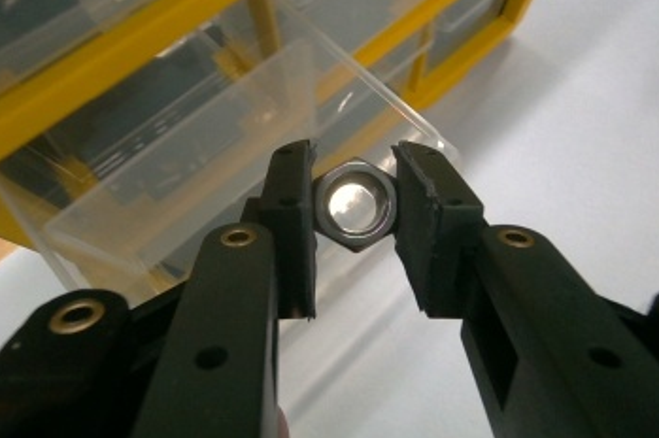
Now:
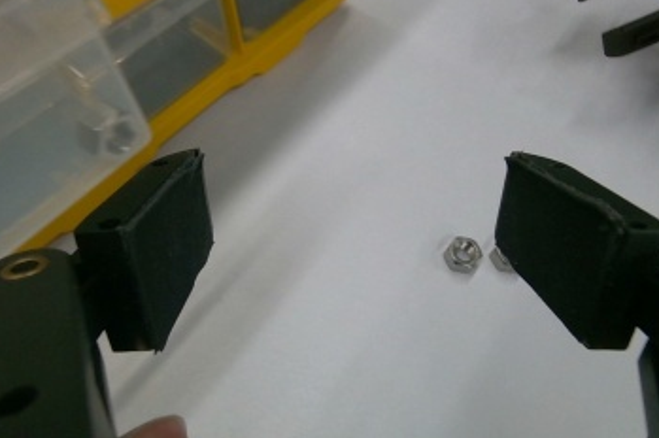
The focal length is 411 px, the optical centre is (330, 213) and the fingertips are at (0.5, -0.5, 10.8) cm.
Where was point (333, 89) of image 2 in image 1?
[494, 130]
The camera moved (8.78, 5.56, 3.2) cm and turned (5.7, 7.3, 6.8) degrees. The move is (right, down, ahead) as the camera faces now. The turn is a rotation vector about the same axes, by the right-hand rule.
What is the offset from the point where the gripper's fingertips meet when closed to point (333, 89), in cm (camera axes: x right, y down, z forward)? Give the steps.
Same point in image 1: (494, 130)
Lens distortion: small
Without the rotation = (494, 130) rotated by (-5.7, -7.3, -6.8) degrees = (426, 160)
Parallax in x = 426 − 333 = 93 px
Pixels from centre = 426 − 330 = 96 px
Depth = (focal length × move right − pixels from centre × move ahead) ÷ parallax = (411 × 8.78 − 96 × 3.2) ÷ 93 = (3608.58 − 307.2) ÷ 93 = 3301.38 ÷ 93 = 35.5 cm
Right of the camera = (x − centre x) × depth ÷ focal length = (333 − 330) × 35.5 ÷ 411 = 0.3 cm
Down from the camera = (y − centre y) × depth ÷ focal length = (89 − 213) × 35.5 ÷ 411 = -10.7 cm
From the fingertips = (right, down, depth) − fingertips = (0.3, -10.7, 35.5) − (0.5, -0.5, 10.8) = (-0.2, -10.2, 24.7) cm
If I closed now, would that point be between the fingertips? no
